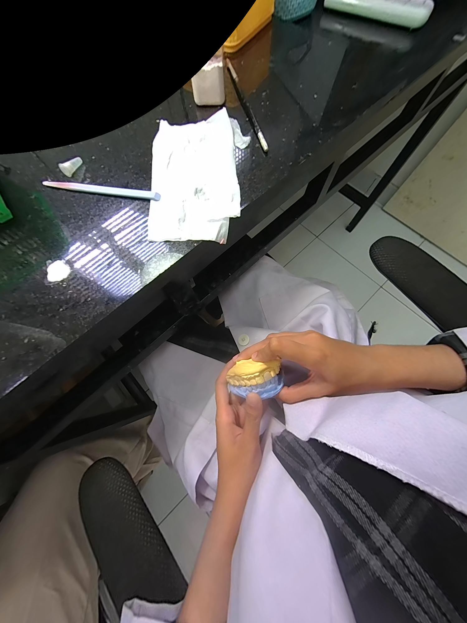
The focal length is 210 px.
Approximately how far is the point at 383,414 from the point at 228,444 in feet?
0.505

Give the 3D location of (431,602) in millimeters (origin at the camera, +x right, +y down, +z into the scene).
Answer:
(99, 146, 104)

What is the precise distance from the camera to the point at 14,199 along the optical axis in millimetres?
236

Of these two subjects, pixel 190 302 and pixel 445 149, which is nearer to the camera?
pixel 190 302

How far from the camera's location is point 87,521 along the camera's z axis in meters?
0.249

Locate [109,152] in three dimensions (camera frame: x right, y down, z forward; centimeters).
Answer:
(-15.2, -19.5, 25.4)

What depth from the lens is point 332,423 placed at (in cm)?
17.2

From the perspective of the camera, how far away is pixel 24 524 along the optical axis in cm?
33.4

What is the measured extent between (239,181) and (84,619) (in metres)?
0.683

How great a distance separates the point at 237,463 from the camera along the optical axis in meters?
0.214

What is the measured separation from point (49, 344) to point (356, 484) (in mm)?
269

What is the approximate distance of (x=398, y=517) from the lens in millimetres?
124

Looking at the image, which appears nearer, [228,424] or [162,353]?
[228,424]

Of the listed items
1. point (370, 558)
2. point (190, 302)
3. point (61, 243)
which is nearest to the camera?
point (370, 558)

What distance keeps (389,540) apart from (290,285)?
331 millimetres

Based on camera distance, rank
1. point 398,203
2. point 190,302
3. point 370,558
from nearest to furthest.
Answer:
point 370,558 → point 190,302 → point 398,203

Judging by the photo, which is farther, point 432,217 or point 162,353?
point 432,217

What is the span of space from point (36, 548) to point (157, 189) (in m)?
0.561

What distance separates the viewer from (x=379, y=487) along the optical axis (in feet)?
0.451

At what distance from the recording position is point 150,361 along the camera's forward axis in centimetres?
39.5

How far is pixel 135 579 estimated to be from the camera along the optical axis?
22.5cm

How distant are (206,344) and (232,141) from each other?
30.8 centimetres

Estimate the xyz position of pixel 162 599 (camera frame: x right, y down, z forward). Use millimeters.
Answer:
(-75, 304, 218)
